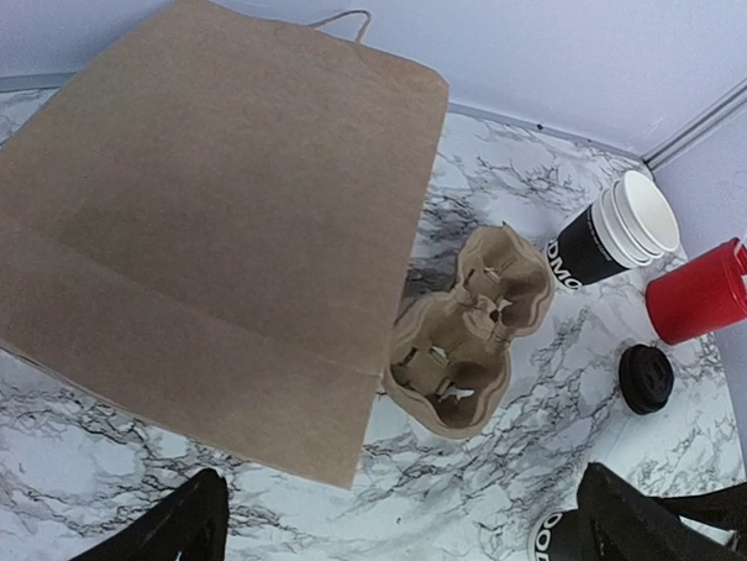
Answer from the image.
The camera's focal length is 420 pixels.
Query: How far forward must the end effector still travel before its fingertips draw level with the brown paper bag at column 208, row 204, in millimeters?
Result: Close to 141mm.
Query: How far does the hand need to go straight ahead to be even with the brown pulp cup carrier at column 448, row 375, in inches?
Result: About 8.8in.
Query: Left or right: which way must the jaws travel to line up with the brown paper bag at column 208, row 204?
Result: Left, as far as I can tell.
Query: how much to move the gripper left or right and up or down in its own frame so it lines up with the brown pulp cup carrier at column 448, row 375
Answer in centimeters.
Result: Go 4.2cm to the right and 13.6cm down.
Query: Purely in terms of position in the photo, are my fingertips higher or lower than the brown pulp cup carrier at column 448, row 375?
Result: In the photo, the fingertips appear lower than the brown pulp cup carrier at column 448, row 375.
